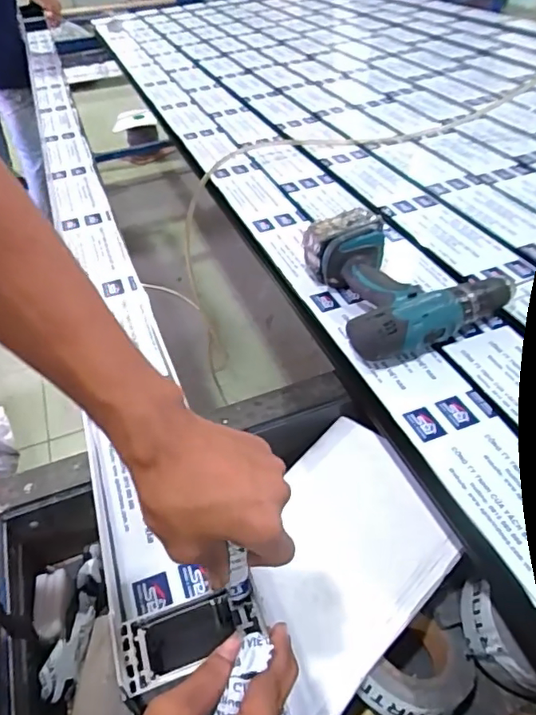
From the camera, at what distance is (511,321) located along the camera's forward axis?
2.230 ft

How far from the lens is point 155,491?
33.1 centimetres

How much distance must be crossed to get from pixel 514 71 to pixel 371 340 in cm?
106.1

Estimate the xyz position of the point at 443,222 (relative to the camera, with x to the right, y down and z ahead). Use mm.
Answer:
(278, -215, 859)

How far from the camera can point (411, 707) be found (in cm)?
47.1

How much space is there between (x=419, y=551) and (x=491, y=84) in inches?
46.11

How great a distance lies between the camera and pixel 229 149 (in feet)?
3.74

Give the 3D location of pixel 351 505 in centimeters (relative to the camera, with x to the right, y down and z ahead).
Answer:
(9.4, 16.8, 61.3)

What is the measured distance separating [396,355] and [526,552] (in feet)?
0.82

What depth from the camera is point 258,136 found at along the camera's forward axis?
1.20 m

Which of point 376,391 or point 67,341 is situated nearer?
point 67,341

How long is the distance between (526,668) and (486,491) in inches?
6.09

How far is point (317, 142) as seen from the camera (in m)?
1.14

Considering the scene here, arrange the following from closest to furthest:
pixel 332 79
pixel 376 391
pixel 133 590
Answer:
pixel 133 590
pixel 376 391
pixel 332 79

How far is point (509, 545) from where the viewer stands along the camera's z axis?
0.47m

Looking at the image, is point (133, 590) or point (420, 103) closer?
point (133, 590)

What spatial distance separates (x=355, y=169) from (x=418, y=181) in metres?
0.13

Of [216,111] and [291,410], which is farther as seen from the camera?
[216,111]

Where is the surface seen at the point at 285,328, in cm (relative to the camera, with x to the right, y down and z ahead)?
(6.8, -11.0, 203.7)

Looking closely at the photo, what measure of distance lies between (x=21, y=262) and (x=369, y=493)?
1.501ft

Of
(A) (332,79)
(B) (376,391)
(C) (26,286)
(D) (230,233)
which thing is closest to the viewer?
(C) (26,286)

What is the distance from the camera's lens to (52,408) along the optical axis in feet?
6.13

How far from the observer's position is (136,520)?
51.2cm
